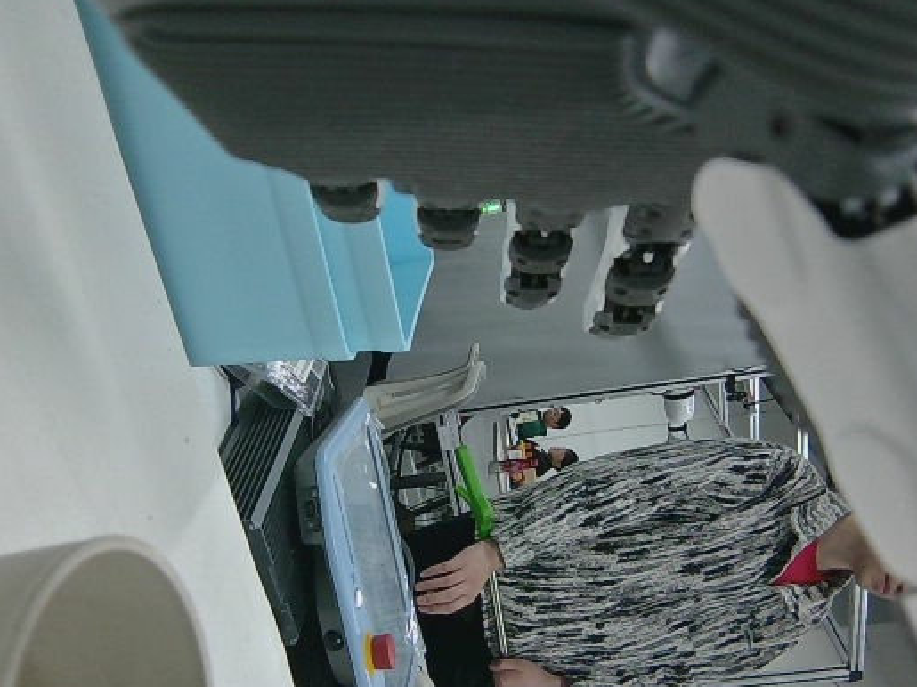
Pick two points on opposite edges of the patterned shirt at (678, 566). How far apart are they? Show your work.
Physical size ≈ 56.8 cm
Endpoints: (501, 599), (806, 543)
Size in pixels = √((806 - 501)² + (599 - 543)²) = 310 px
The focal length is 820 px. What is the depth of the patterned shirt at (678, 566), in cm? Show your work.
Distance = focal length × physical size / size in pixels = 820 × 56.8 / 310 = 150.2 cm
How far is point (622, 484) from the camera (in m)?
1.495
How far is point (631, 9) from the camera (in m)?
0.064
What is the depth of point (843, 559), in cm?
144.4
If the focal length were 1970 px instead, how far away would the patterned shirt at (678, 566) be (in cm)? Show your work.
Distance = focal length × physical size / size in pixels = 1970 × 56.8 / 310 = 361.0 cm
